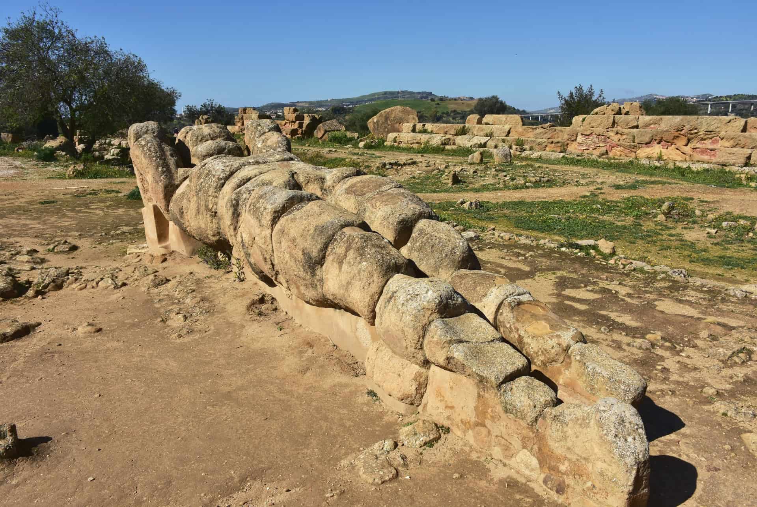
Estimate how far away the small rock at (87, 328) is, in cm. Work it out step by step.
Opposite edges: (76, 330), (102, 328)
Actual span ≈ 33.7 cm
Span in pixels = √((102 − 76)² + (330 − 328)²) = 26 px
Focal length ≈ 530 px
Distance from the camera = focal length × actual span / span in pixels = 530 × 33.7 / 26 = 687.0 cm
